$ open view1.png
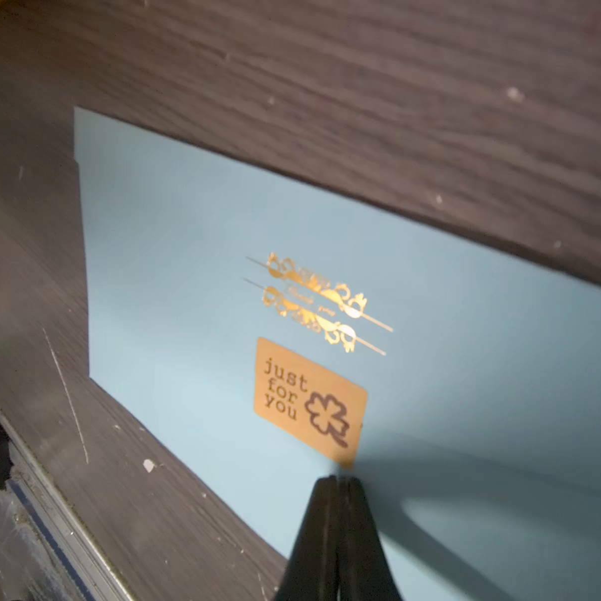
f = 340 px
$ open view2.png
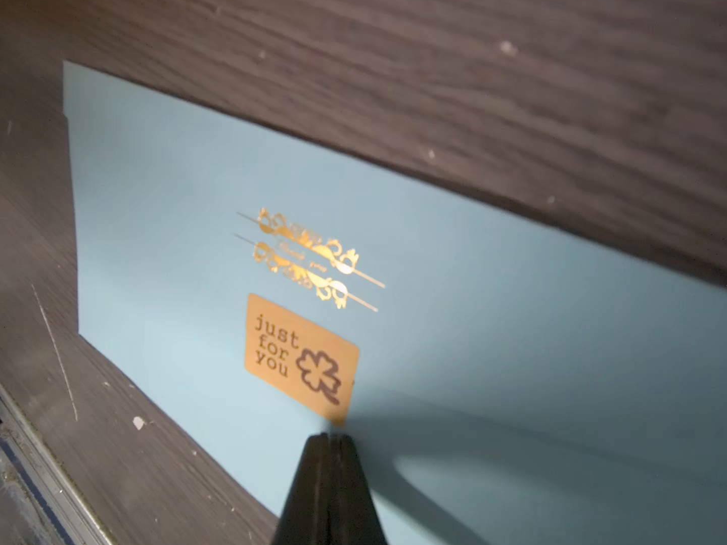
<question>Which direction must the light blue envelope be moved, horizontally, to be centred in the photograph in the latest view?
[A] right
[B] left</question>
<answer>B</answer>
